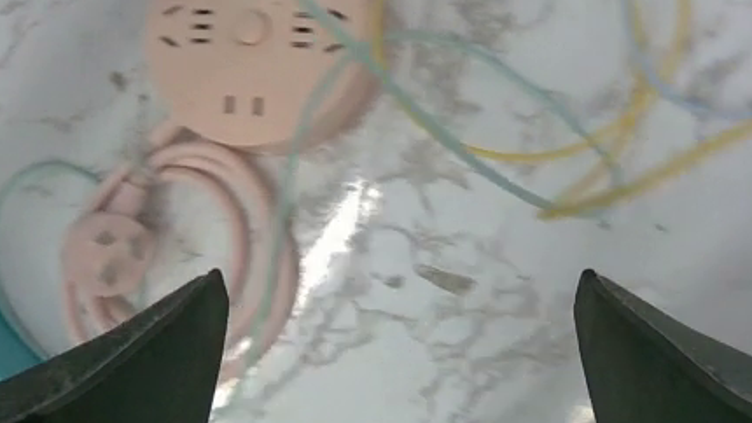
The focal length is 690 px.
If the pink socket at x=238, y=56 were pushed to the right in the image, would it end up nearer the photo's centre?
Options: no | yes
yes
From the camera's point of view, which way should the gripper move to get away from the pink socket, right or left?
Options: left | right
right
